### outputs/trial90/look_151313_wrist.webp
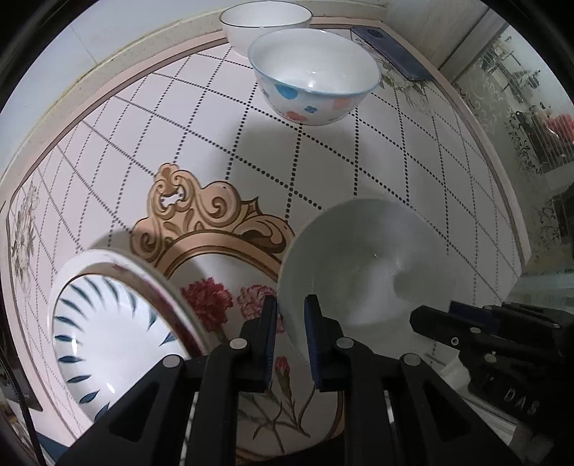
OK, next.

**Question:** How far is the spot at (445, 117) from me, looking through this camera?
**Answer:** 0.211 m.

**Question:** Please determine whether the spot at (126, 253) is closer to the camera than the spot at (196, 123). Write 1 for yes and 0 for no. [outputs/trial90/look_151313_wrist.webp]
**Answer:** 1

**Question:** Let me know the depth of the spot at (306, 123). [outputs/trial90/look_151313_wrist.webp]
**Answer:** 0.187 m.

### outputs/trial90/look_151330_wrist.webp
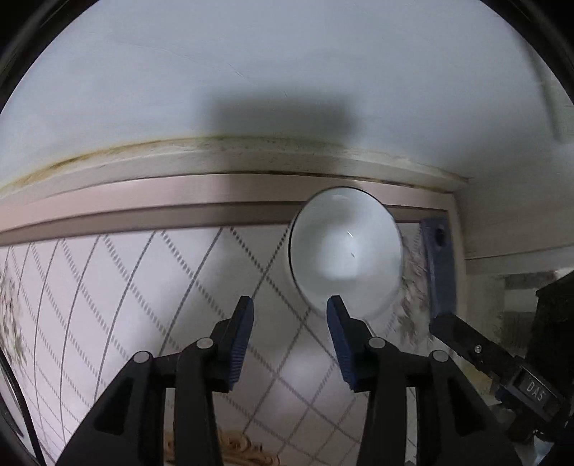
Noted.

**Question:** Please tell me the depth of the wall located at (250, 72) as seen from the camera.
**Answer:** 0.104 m.

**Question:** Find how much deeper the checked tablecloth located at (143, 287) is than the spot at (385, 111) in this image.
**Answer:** 0.024 m.

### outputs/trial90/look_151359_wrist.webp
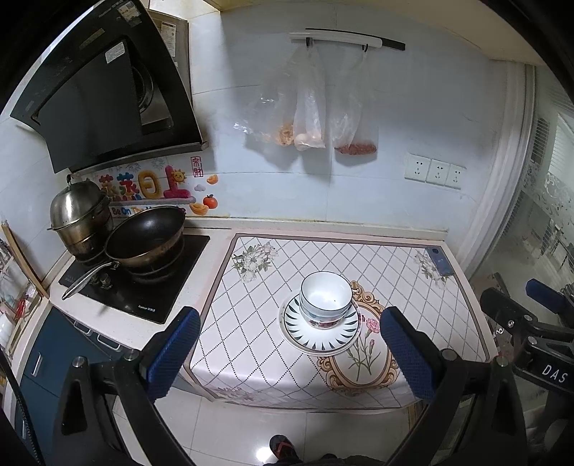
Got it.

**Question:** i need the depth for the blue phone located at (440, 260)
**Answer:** 0.685 m.

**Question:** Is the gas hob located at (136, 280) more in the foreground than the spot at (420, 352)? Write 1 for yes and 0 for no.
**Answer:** 0

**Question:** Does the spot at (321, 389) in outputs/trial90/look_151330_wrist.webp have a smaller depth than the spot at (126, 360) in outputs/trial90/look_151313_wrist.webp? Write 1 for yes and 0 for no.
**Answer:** 0

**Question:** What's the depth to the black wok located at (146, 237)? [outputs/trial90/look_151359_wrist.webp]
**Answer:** 0.695 m.

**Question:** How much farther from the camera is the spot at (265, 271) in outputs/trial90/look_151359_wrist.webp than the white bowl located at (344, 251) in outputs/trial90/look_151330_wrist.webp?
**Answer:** 0.465 m.

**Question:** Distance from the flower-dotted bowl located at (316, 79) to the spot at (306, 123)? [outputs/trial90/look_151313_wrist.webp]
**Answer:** 0.080 m.

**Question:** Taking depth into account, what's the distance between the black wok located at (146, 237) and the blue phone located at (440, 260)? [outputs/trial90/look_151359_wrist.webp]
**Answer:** 1.104 m.

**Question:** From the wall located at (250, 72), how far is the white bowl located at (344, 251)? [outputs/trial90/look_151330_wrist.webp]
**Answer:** 0.171 m.

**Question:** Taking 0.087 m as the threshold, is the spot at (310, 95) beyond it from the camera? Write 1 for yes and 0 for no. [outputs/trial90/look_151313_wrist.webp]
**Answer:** 1

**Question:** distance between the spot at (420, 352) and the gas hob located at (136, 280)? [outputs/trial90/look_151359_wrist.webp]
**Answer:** 0.787 m.

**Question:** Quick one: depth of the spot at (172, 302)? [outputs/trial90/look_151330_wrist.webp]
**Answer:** 0.179 m.

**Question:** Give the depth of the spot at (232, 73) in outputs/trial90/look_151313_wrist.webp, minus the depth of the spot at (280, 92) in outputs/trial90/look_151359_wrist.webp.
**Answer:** -0.273 m.

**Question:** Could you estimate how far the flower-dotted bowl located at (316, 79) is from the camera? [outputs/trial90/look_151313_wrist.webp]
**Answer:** 0.201 m.

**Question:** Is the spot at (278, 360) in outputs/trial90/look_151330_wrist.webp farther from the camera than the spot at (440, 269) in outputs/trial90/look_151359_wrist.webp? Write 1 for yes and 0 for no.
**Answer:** 0

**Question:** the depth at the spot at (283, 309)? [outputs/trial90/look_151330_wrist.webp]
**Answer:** 0.210 m.

